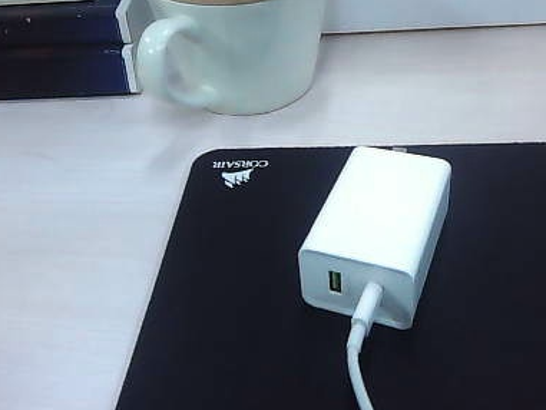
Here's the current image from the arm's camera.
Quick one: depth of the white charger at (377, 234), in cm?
~24.0 cm

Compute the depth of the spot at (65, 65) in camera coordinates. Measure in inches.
~15.4 in

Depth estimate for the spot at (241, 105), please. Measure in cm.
~36.5 cm

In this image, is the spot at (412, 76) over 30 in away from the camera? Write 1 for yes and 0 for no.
0

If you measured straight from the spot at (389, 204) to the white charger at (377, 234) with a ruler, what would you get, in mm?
~17 mm

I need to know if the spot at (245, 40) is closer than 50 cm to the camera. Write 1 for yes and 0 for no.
1

